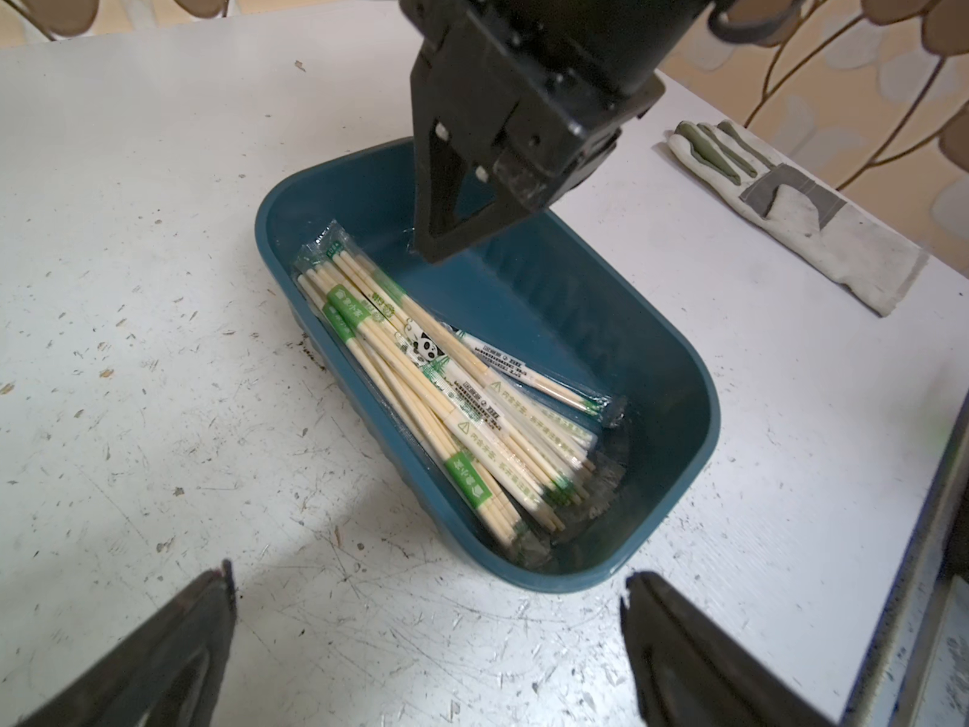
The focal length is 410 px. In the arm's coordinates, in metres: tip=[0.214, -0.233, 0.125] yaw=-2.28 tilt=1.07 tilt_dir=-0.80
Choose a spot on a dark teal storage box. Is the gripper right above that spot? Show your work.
Dark teal storage box: pixel (531, 291)
Spot straight below the gripper: (390, 621)
Gap right in the picture ≈ 0.091 m
Gap up in the picture ≈ 0.193 m
Picture right, in the arm's axes = (cos(yaw), sin(yaw)) = (cos(-2.28), sin(-2.28)) = (-0.651, -0.759)
Picture up, in the arm's axes = (-sin(yaw), cos(yaw)) = (0.759, -0.651)
Move = gap right * picture right + gap up * picture up = 0.091 * (-0.651, -0.759) + 0.193 * (0.759, -0.651) = (0.087, -0.195) m
New position = tip + move = (0.214, -0.233) + (0.087, -0.195) = (0.301, -0.428) m
Length of the move = sqrt(0.087^2 + (-0.195)^2) = 0.214 m
Lined up (within 0.02 m)? 0.214 >= 0.02, so no
